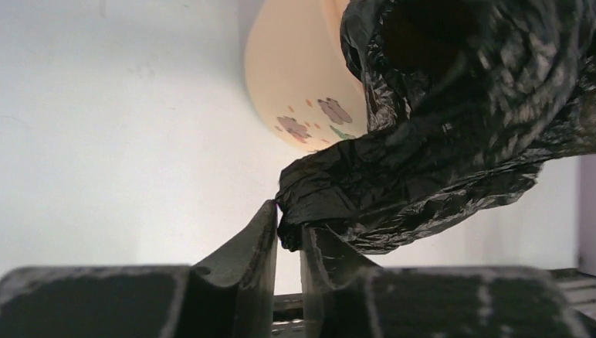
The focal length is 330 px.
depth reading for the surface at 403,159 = 12.2 cm
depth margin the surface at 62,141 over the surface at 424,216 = 17.7 cm
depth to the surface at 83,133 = 32.7 cm
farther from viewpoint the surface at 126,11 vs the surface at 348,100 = the surface at 126,11
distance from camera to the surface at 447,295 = 3.2 cm
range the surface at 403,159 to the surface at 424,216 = 3.5 cm
